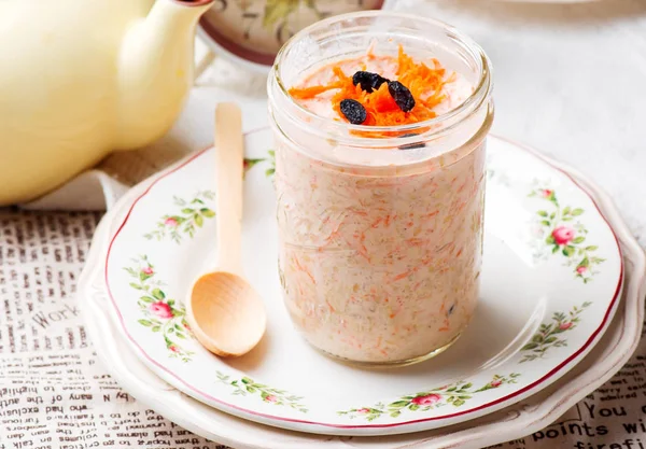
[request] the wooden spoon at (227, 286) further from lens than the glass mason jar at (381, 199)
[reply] Yes.
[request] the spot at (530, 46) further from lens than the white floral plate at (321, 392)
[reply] Yes.
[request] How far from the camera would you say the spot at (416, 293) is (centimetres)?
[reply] 50.2 cm.
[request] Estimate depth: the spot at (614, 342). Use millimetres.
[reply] 515 mm.
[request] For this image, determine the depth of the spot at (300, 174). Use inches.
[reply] 19.2 in.
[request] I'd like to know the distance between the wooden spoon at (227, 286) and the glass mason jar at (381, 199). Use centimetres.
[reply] 10.0 cm.
